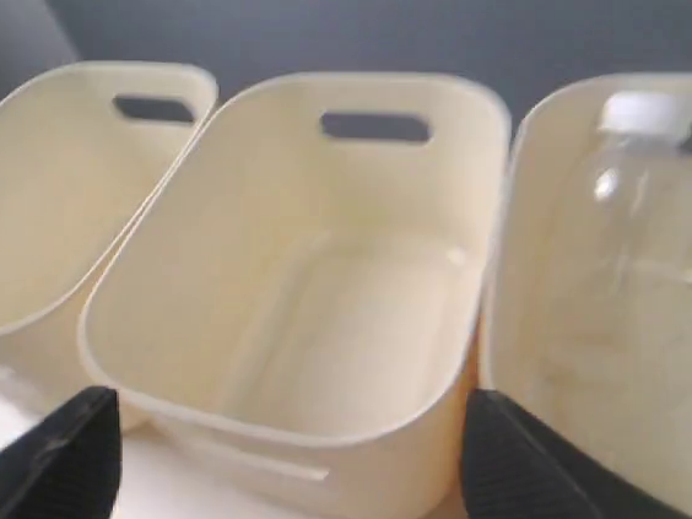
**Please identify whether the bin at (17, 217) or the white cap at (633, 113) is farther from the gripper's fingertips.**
The bin.

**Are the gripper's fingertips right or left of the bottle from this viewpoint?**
Left.

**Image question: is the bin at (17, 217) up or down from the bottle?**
Up.

